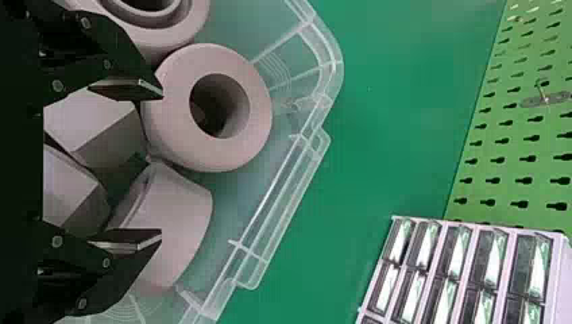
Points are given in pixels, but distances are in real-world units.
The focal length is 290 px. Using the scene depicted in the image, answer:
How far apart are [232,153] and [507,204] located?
54.0cm

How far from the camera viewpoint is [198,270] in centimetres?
21.0

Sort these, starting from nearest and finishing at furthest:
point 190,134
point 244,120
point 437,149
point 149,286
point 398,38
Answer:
point 149,286, point 190,134, point 244,120, point 398,38, point 437,149

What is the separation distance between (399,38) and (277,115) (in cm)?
39.2

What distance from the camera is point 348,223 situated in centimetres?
44.8

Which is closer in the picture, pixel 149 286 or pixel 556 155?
pixel 149 286

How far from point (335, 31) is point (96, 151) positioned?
0.379 meters

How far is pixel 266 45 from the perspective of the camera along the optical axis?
276 mm

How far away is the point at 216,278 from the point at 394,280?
331 millimetres

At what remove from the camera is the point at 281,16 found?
0.788 ft

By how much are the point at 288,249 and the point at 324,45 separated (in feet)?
0.837

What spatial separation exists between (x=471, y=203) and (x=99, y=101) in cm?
63.5

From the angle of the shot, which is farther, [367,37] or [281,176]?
[367,37]

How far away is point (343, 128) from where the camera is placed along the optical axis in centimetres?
45.2

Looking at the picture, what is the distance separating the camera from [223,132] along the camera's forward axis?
0.895 ft

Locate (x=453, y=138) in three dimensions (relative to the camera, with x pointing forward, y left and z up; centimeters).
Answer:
(64.5, -37.1, 5.9)

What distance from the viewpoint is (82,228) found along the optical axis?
0.203m

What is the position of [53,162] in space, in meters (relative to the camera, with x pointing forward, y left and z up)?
(0.181, 0.147, 0.001)

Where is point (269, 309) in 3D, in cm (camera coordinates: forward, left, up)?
(36.1, 2.3, -18.1)

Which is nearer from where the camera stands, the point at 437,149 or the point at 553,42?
the point at 437,149

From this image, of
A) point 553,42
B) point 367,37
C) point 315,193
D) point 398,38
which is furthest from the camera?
point 553,42

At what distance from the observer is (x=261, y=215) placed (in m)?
0.203

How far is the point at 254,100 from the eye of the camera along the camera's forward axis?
0.813 ft
